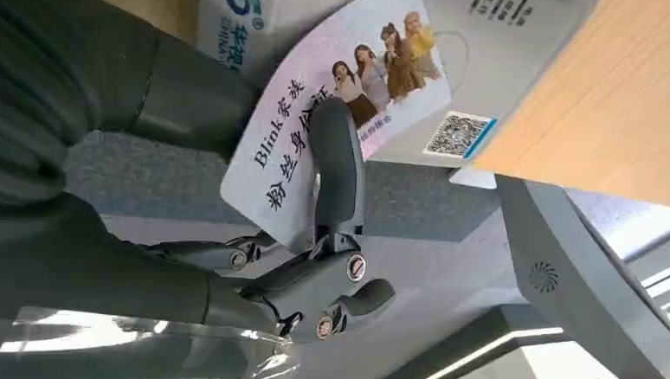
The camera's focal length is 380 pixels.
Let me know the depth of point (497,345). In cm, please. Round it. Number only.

296

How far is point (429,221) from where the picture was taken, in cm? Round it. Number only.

163

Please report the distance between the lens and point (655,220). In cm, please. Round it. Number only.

216

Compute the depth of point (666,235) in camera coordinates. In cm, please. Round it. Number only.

236

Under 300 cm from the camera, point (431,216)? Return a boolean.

true

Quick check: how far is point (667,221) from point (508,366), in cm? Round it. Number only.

149

